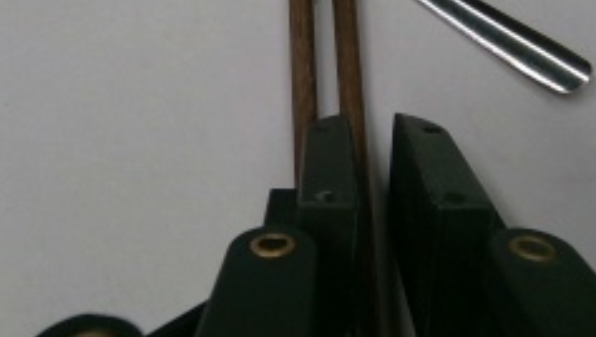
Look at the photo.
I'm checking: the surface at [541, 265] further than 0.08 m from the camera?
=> No
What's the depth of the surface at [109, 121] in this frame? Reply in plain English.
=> Roughly 0.129 m from the viewpoint.
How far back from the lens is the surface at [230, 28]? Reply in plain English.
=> Its depth is about 0.133 m.
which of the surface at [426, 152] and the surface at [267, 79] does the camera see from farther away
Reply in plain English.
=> The surface at [267, 79], it's more distant.
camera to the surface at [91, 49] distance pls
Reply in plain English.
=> That's 0.137 m.
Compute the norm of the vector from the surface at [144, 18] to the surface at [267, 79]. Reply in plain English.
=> ~0.038 m
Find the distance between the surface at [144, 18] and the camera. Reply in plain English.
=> About 0.138 m from the camera.
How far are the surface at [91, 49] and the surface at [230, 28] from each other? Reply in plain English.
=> It's about 0.036 m.
